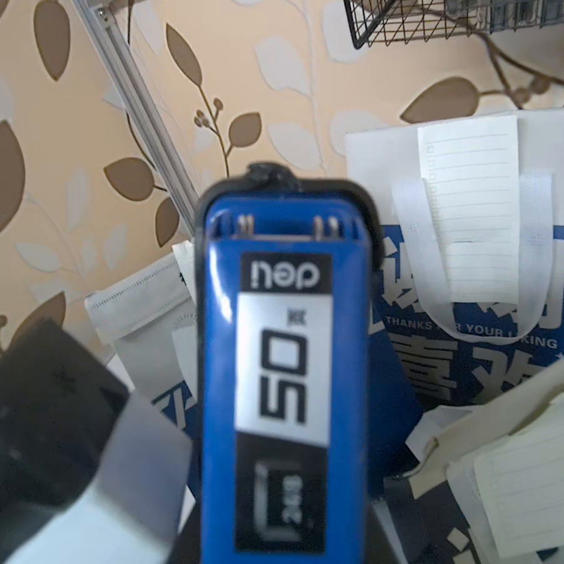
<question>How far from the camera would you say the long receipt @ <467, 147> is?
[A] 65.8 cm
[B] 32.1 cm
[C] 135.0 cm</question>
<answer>[B]</answer>
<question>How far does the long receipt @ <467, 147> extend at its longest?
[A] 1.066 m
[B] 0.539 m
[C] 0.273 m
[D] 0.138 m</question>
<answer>[D]</answer>
